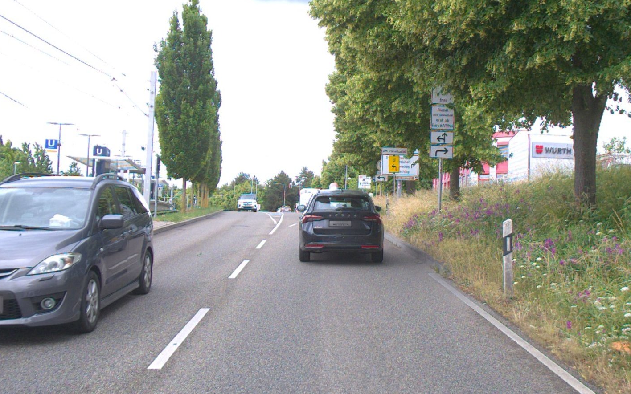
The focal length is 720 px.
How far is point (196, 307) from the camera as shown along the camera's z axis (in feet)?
30.7

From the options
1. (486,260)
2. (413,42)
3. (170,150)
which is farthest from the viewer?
(170,150)

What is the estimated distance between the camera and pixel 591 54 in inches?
432

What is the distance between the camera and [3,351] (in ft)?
22.5

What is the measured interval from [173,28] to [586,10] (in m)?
35.3

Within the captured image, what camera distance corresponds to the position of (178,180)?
141ft

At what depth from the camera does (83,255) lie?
7839 mm

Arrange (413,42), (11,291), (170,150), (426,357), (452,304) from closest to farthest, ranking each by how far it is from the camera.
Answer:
(426,357) → (11,291) → (452,304) → (413,42) → (170,150)

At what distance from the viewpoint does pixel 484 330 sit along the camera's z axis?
25.7ft

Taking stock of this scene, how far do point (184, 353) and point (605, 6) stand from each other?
773 cm

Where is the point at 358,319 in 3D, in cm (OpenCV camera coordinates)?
(50, 136, 840)

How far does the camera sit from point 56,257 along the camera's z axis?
7706 millimetres

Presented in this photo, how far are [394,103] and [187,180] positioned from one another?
19875 millimetres

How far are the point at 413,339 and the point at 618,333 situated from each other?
1.99 metres

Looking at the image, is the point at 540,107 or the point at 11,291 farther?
the point at 540,107

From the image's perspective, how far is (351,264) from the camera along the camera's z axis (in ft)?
47.3

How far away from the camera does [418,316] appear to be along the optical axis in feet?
28.3

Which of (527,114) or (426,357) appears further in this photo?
(527,114)

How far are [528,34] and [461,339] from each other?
557 centimetres

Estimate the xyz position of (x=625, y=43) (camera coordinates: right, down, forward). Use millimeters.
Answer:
(4617, -2184, 10555)

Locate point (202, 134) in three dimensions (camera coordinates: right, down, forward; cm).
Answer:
(-658, -346, 4189)

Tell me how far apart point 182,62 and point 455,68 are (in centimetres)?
3121
